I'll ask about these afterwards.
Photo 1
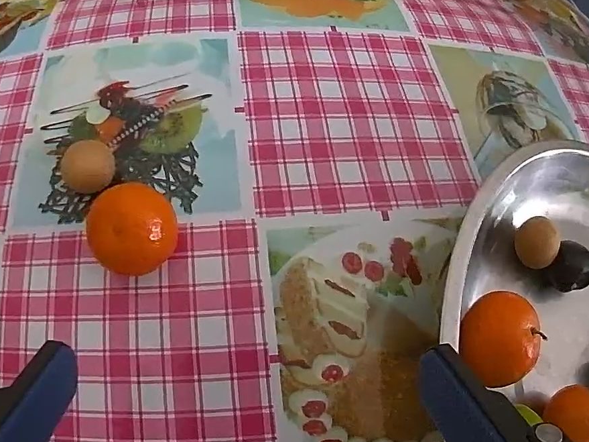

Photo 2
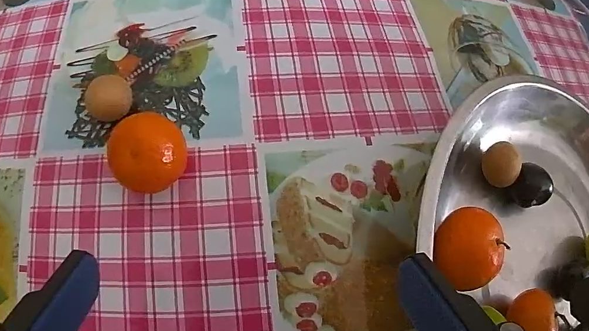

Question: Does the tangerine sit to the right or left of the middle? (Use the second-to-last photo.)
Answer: left

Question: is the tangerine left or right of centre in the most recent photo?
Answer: left

